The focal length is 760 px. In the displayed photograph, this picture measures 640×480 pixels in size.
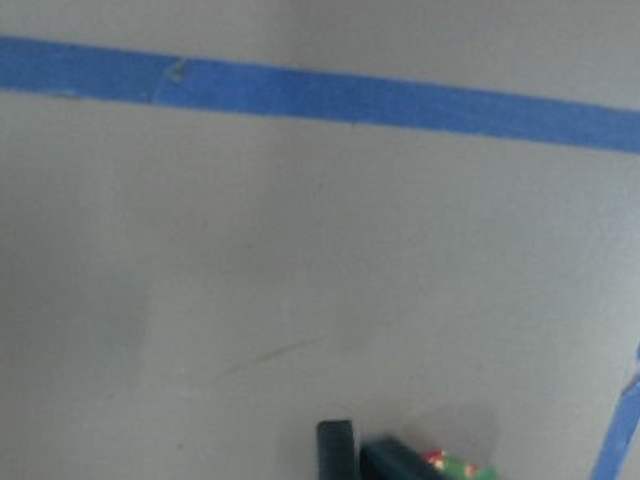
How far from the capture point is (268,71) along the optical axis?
15.4 cm

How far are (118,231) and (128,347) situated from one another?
0.03 meters

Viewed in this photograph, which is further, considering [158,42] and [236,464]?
[236,464]

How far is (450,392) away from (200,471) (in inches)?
2.66

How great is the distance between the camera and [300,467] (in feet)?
0.63

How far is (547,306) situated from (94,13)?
0.420ft

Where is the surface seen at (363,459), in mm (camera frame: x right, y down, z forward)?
(8, 40, 136)

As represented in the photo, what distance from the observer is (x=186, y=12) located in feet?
0.48

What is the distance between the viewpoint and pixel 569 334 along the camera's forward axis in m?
0.20

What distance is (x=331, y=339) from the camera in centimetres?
18.0

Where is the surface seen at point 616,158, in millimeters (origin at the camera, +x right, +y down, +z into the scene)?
(71, -20, 184)

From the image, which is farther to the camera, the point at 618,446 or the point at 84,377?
the point at 618,446

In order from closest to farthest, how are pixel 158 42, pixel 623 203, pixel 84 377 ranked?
1. pixel 158 42
2. pixel 84 377
3. pixel 623 203

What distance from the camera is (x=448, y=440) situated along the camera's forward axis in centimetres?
20.2

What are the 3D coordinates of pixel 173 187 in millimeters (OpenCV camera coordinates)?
(-30, -11, 157)

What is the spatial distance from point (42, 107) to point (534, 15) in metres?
0.10

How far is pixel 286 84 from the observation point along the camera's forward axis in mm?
156

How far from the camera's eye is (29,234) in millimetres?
152

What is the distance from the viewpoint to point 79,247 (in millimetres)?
156

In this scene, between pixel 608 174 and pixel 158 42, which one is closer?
pixel 158 42

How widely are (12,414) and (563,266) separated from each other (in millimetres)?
137

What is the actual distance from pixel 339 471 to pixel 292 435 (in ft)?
0.19

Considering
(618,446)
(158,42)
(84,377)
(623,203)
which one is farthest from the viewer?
(618,446)
